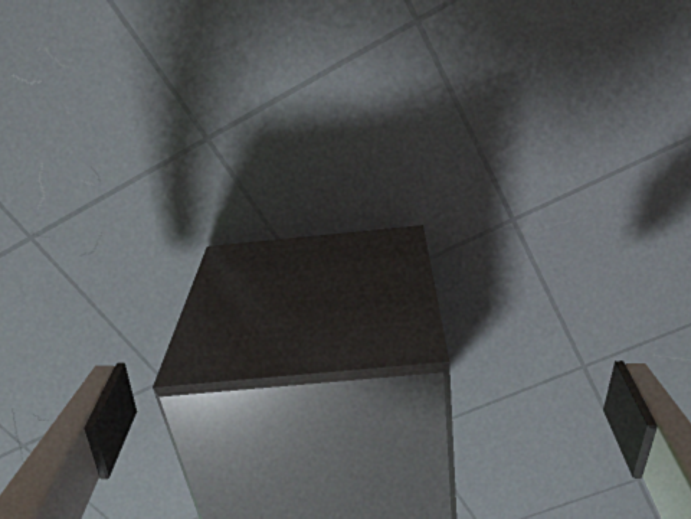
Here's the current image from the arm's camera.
The point at (485, 351) lies at roughly eighteen centimetres from the camera.
Of the cube at (313, 381) and the point at (454, 39), the lower depth value goes to the cube at (313, 381).
Between the point at (458, 457) and the point at (72, 105), the nearer to the camera turns out to be the point at (72, 105).
The range from the camera to the point at (91, 205) is sixteen centimetres.
